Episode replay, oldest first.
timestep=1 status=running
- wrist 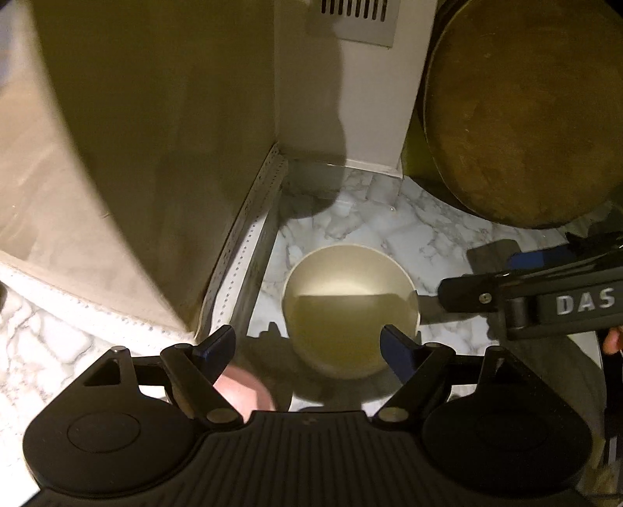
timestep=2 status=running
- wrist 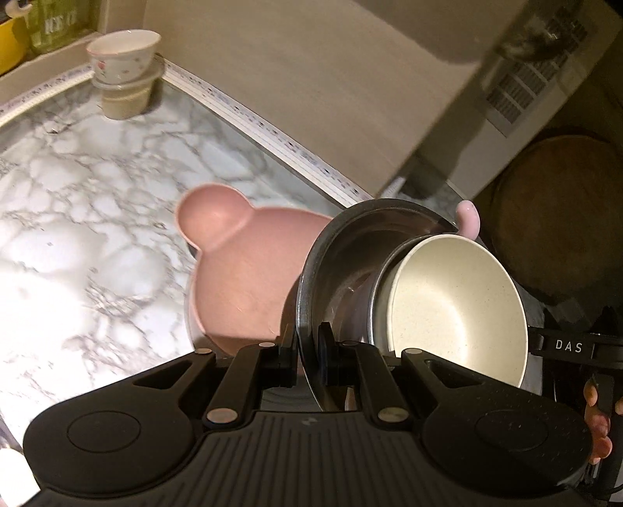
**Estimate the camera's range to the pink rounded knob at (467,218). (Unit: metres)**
0.208 m

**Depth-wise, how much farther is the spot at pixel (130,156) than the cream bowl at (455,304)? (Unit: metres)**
0.148 m

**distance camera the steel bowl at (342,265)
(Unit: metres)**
0.167 m

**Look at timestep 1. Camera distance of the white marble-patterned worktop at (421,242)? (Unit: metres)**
0.337 m

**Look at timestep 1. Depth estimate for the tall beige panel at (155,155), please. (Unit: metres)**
0.111 m

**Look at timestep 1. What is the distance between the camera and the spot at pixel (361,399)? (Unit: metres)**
0.231 m

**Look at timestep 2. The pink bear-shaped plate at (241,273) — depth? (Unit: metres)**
0.268 m

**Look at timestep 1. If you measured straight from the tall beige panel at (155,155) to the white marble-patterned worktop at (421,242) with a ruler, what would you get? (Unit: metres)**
0.306 m

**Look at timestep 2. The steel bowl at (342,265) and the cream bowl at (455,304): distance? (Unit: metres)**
0.080 m

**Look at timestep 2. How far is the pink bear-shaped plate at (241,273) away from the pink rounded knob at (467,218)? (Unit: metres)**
0.204 m

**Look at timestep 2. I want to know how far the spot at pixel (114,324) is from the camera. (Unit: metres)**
0.222 m

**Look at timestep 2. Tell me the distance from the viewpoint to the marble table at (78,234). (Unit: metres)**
0.243 m

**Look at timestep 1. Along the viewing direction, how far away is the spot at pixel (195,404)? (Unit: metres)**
0.060 m

